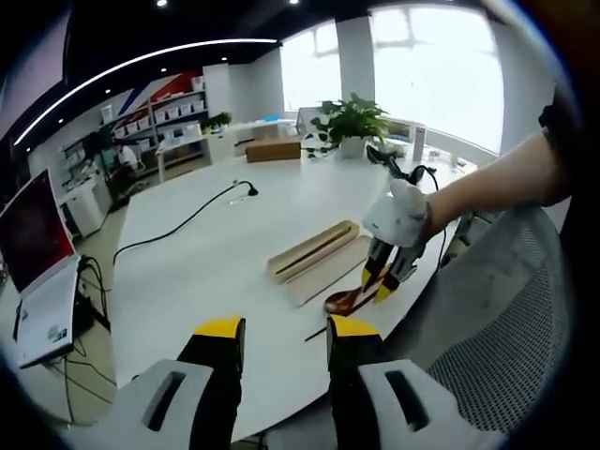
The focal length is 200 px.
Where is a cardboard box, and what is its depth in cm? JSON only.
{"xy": [284, 147], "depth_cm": 101.2}
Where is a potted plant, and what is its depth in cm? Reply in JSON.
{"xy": [354, 122], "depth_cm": 89.8}
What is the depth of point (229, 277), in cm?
39.3
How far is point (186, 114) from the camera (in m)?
4.063
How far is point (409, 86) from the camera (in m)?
1.749
